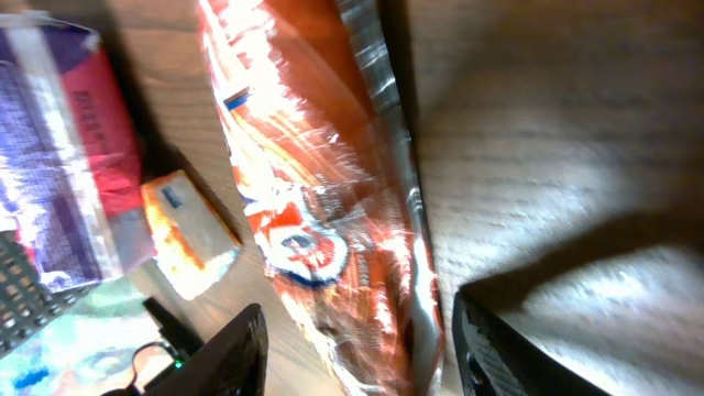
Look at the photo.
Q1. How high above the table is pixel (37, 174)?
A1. About 53 millimetres.

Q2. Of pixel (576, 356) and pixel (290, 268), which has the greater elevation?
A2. Pixel (290, 268).

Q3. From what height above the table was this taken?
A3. About 61 millimetres.

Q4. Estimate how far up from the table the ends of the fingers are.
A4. About 22 millimetres.

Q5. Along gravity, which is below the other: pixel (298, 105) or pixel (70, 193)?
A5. Pixel (298, 105).

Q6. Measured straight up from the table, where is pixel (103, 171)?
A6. About 33 millimetres.

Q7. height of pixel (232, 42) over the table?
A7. About 19 millimetres.

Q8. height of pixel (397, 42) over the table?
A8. About 0 millimetres.

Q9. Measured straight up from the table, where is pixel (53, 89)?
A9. About 33 millimetres.

